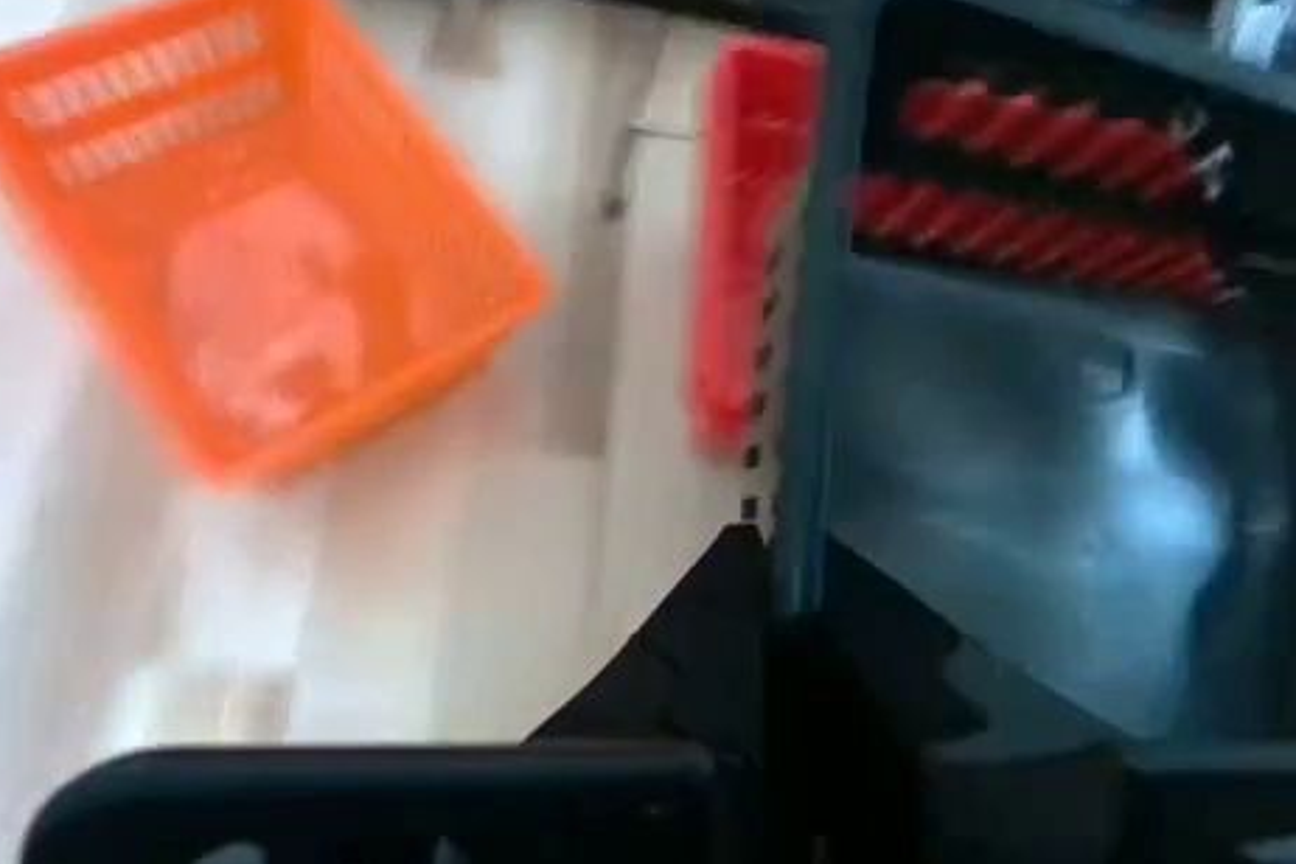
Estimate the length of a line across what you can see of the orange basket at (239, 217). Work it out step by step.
True size ~ 11.7 cm
Opposite edges: (84, 313), (398, 82)
Size in the image = sqrt((398 - 84)**2 + (313 - 82)**2) = 390 px
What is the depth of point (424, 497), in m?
0.30
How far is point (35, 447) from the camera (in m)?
0.28
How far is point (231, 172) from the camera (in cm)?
32.7
